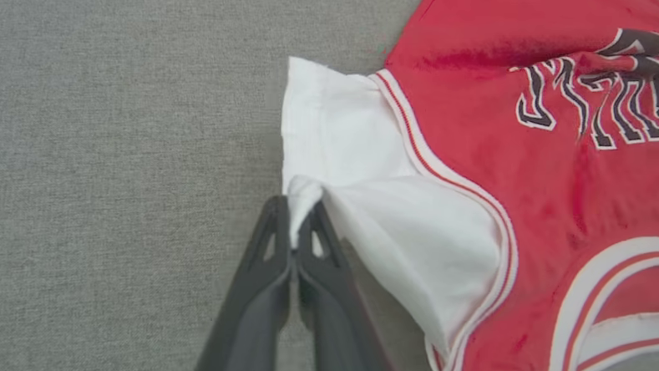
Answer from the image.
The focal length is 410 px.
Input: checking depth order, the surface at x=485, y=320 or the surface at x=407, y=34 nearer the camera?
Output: The surface at x=485, y=320
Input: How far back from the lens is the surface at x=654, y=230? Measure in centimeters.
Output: ~25.4 cm
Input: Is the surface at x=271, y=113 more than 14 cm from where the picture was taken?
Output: Yes
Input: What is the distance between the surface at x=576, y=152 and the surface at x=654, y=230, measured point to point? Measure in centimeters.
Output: ~6.2 cm
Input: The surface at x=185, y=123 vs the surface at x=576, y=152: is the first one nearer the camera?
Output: Yes
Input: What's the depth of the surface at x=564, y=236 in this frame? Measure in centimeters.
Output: ~23.4 cm
